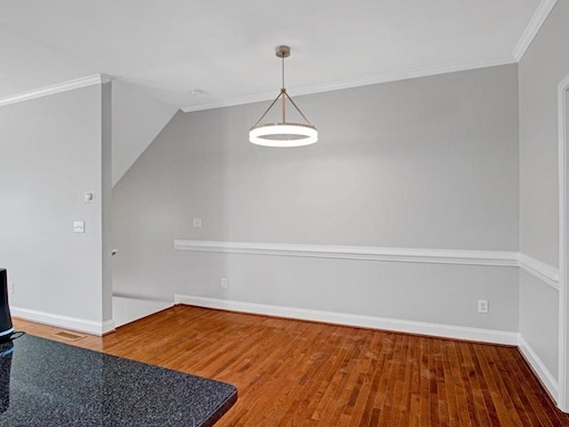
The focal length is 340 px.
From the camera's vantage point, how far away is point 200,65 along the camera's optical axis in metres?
3.26

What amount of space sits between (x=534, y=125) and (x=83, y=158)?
4.23 metres

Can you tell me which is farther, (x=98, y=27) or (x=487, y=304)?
(x=487, y=304)

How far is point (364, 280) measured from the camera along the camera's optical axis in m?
3.70

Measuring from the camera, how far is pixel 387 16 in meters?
2.43

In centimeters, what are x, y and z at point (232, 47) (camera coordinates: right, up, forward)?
(-45, 143, 287)

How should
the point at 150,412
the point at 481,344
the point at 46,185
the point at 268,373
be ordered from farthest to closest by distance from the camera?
1. the point at 46,185
2. the point at 481,344
3. the point at 268,373
4. the point at 150,412

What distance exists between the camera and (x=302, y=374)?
2739mm

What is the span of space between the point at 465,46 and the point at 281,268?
9.47ft

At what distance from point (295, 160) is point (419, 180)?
138 cm

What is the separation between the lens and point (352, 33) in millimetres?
2668

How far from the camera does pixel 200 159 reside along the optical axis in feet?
14.7

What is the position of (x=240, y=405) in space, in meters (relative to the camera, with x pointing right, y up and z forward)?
(-0.30, -1.30, 2.30)

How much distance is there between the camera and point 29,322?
3.94 meters

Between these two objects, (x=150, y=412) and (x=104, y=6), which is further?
(x=104, y=6)

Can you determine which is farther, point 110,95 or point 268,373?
point 110,95

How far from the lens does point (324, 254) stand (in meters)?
3.84

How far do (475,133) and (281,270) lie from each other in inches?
98.6

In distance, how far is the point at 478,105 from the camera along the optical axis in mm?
3239

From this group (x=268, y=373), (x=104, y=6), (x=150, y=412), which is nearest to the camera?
(x=150, y=412)

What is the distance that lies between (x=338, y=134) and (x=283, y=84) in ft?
2.73

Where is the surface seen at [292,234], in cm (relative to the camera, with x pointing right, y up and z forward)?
(9, -25, 402)

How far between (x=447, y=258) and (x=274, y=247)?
1.88 metres
